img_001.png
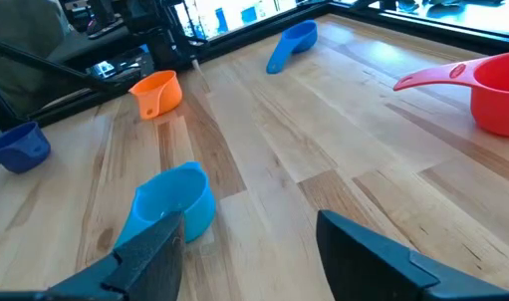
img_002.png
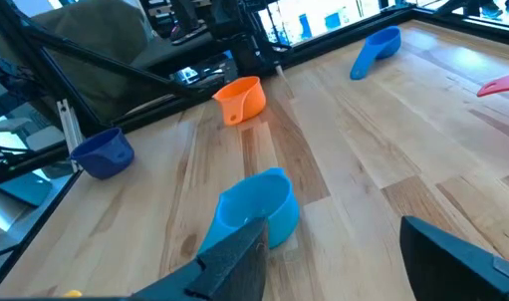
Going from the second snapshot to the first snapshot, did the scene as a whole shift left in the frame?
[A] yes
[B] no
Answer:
[A] yes
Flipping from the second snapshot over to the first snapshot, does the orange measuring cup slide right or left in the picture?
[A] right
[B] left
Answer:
[B] left
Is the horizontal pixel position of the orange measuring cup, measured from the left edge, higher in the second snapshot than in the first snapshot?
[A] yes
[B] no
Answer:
[A] yes
